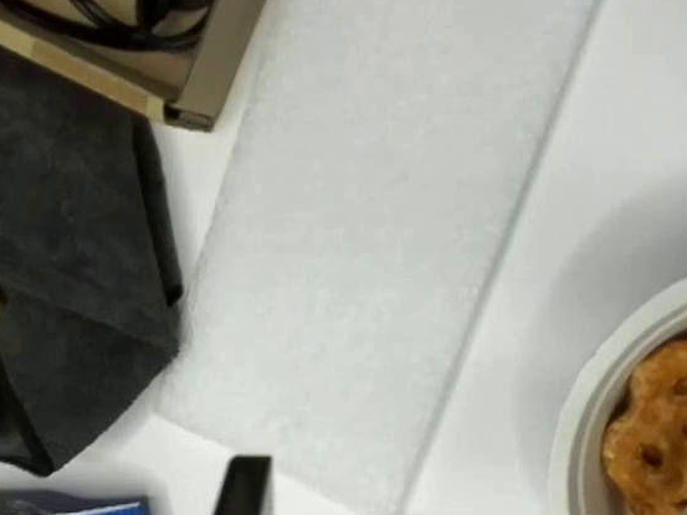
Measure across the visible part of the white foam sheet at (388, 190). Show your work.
True span: about 11.5 cm
Endpoints: (239, 132), (506, 236)
Span in the image = sqrt((506 - 239)^2 + (236 - 132)^2) = 287 px
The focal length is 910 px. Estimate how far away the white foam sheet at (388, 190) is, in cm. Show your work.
Depth = focal length * true span / span in the image = 910 * 11.5 / 287 = 36.5 cm
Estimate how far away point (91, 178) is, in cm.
35.7
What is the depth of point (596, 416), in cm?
31.1
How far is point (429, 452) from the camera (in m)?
0.378
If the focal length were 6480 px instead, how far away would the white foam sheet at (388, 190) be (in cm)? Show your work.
Depth = focal length * true span / span in the image = 6480 * 11.5 / 287 = 259.7 cm
